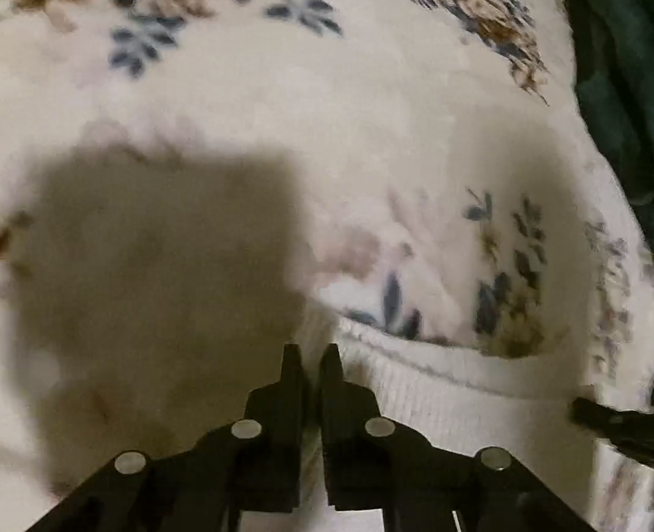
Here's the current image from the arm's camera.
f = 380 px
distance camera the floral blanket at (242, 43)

Around 0.153 m.

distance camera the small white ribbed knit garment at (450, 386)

Around 0.175 m.

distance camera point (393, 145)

Around 0.197 m.

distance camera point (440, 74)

Around 0.234 m.

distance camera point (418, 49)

Around 0.225 m.

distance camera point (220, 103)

Around 0.145 m.

